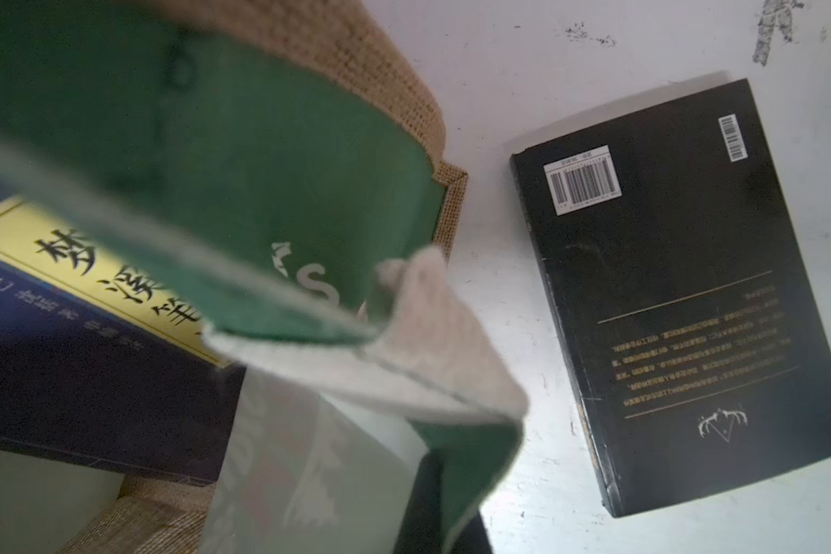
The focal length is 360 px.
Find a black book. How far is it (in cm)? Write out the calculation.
Pixel: (683, 295)
Endpoints: (556, 332), (802, 256)
Span in pixels = sqrt((802 - 556)^2 + (332 - 256)^2) = 257 px
Real span: about 14.7 cm
Depth = focal length * real span / span in pixels = 360 * 14.7 / 257 = 20.6 cm
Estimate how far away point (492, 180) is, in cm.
23.2
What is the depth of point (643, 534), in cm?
22.2
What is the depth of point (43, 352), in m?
0.128
